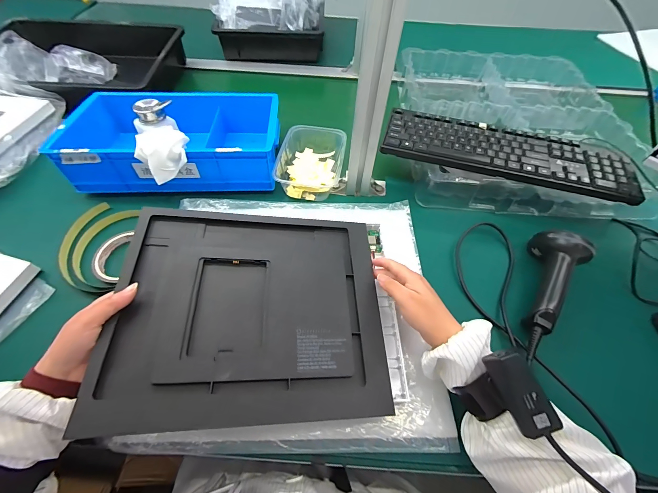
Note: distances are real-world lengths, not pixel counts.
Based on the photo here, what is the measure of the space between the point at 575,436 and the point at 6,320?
65.8 cm

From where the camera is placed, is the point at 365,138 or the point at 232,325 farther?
the point at 365,138

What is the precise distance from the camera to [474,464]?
294 mm

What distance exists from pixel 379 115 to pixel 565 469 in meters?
0.42

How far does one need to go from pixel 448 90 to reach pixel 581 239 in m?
0.55

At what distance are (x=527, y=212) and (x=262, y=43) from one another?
0.77 metres

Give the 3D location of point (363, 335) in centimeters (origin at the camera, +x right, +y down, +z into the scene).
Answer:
(4.0, 10.5, 33.9)

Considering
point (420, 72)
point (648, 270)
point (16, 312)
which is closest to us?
point (16, 312)

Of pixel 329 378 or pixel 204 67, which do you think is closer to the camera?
pixel 329 378

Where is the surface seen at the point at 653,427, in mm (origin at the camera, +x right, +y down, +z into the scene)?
(415, 232, 369)

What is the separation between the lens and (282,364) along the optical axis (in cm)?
30.1

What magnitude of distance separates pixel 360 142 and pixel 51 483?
51.4 cm

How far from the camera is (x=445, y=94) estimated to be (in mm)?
781

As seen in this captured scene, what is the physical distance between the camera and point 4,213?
49.2 centimetres

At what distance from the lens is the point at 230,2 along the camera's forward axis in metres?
0.77

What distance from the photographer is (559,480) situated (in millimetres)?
244

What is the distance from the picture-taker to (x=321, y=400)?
0.30m

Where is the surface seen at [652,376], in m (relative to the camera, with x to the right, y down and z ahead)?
(0.437, 0.176, 0.391)

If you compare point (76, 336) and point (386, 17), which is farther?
point (386, 17)

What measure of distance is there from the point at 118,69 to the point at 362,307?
2.829 ft

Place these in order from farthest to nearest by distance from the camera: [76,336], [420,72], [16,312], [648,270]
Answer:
[420,72]
[648,270]
[16,312]
[76,336]

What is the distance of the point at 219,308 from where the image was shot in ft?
1.07

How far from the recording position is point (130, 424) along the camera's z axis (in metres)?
0.26
